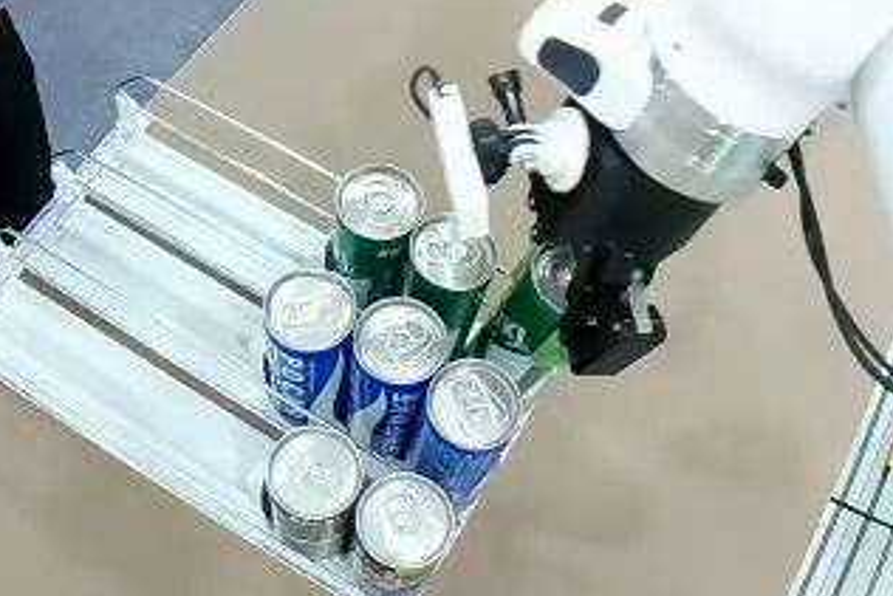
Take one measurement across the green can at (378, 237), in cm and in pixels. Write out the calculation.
True size ≈ 4.2 cm
Opposite edges: (335, 228), (407, 243)
Size in the image = √((407 - 335)² + (243 - 228)²) = 74 px
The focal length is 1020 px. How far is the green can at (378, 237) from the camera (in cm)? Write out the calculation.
Distance = focal length · true size / size in the image = 1020 · 4.2 / 74 = 57.9 cm
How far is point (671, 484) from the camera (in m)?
0.665
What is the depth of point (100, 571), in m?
0.638
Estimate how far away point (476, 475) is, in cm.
57.7
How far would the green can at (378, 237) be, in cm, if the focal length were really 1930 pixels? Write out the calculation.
Distance = focal length · true size / size in the image = 1930 · 4.2 / 74 = 109.5 cm
